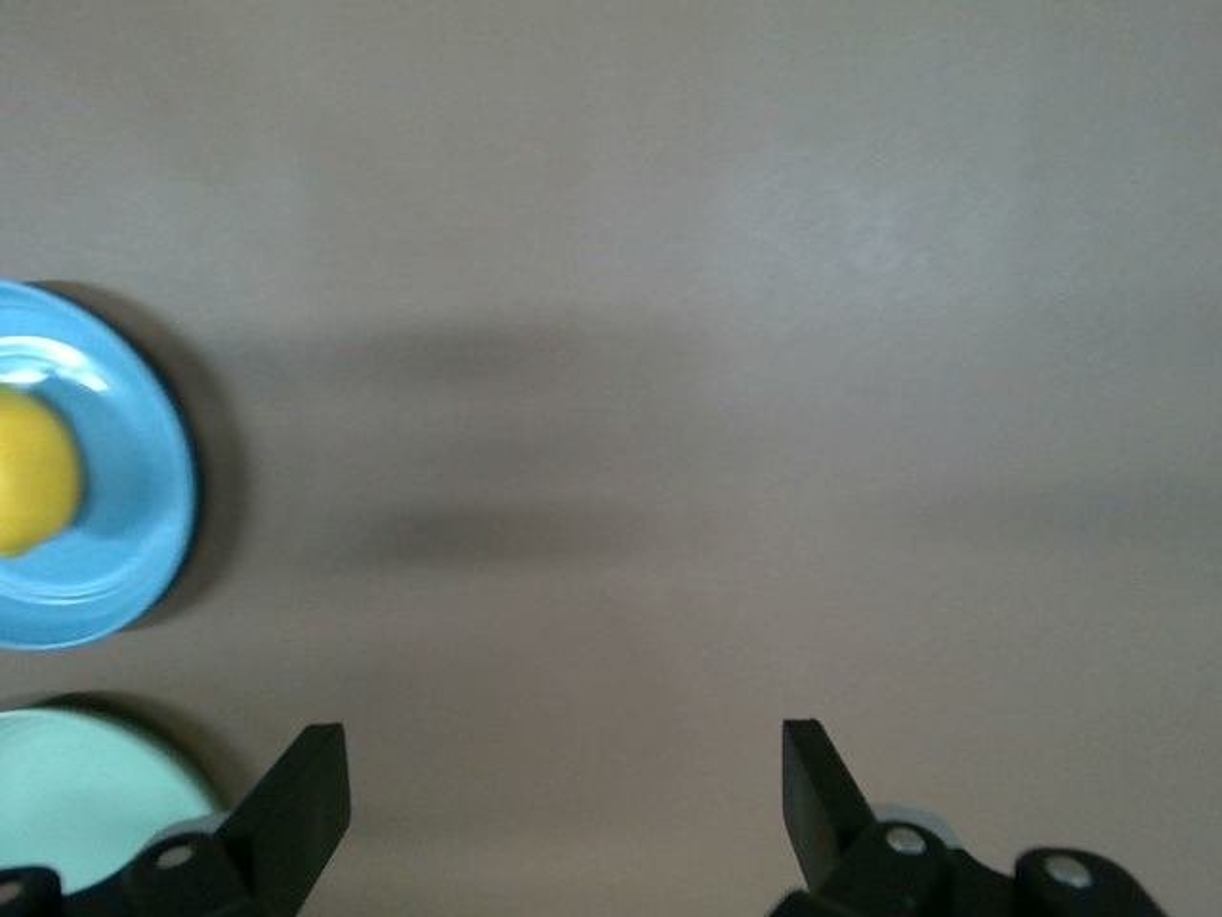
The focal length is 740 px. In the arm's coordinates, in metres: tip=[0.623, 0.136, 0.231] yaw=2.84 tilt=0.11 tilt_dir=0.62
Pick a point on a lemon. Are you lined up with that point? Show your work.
Lemon: pixel (41, 463)
Where the gripper would land: (620, 484)
Gap right in the picture ≈ -0.281 m
Gap up in the picture ≈ 0.021 m
Picture right, in the arm's axes = (cos(yaw), sin(yaw)) = (cos(2.84), sin(2.84)) = (-0.955, 0.297)
Picture up, in the arm's axes = (-sin(yaw), cos(yaw)) = (-0.297, -0.955)
Move = gap right · picture right + gap up · picture up = -0.281 · (-0.955, 0.297) + 0.021 · (-0.297, -0.955) = (0.262, -0.104) m
New position = tip + move = (0.623, 0.136) + (0.262, -0.104) = (0.885, 0.032) m
Length of the move = √(0.262² + (-0.104)²) = 0.282 m
Lined up (within 0.02 m)? 0.282 ≥ 0.02, so no
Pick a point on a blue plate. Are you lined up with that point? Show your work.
Blue plate: pixel (90, 577)
Where the gripper would land: (620, 484)
Gap right in the picture ≈ -0.294 m
Gap up in the picture ≈ -0.052 m
Picture right, in the arm's axes = (cos(yaw), sin(yaw)) = (cos(2.84), sin(2.84)) = (-0.955, 0.297)
Picture up, in the arm's axes = (-sin(yaw), cos(yaw)) = (-0.297, -0.955)
Move = gap right · picture right + gap up · picture up = -0.294 · (-0.955, 0.297) + (-0.052) · (-0.297, -0.955) = (0.296, -0.038) m
New position = tip + move = (0.623, 0.136) + (0.296, -0.038) = (0.919, 0.098) m
Length of the move = √(0.296² + (-0.038)²) = 0.298 m
Lined up (within 0.02 m)? 0.298 ≥ 0.02, so no
